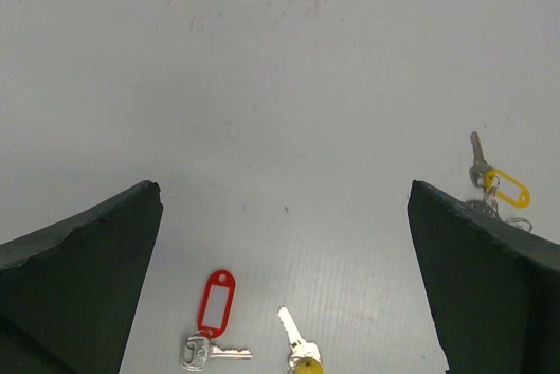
Prompt: If the yellow tag at pixel (511, 191) were stacked directly on top of the key blade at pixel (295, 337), which way would the yellow tag at pixel (511, 191) have to shift sideways in the image: left or right?
Response: Left.

Prompt: To tow the yellow tag at pixel (511, 191) further from the centre of the photo, which side of it should the rope be tied to, right or left?
Response: Right.

Prompt: In pixel coordinates with the origin at the top-left and y increasing downward, which has the smaller y value: the key blade or the yellow tag at pixel (511, 191)?
Response: The yellow tag.

Prompt: If y coordinates were measured upward from the bottom edge of the photo, which of the yellow tag at pixel (511, 191) or the red-tagged key at pixel (219, 289) would have the smaller y?
Response: The red-tagged key.

